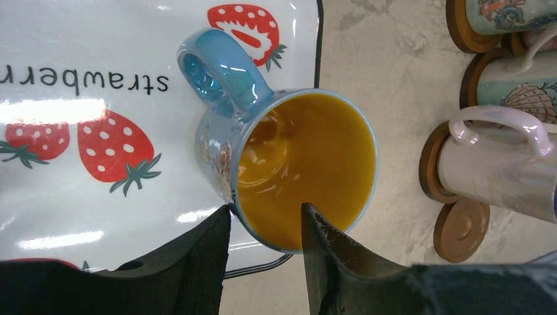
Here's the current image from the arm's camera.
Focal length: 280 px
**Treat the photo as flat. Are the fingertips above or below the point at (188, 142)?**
In the photo, the fingertips are below the point at (188, 142).

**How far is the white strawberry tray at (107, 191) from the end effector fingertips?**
13 cm from the fingertips.

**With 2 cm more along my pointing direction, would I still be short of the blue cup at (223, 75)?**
Yes

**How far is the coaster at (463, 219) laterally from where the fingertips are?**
My estimate is 27 cm to the right.

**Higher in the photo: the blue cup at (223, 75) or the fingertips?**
The blue cup at (223, 75) is higher in the photo.

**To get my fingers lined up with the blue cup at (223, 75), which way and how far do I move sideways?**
2 cm to the left to line up with the blue cup at (223, 75).

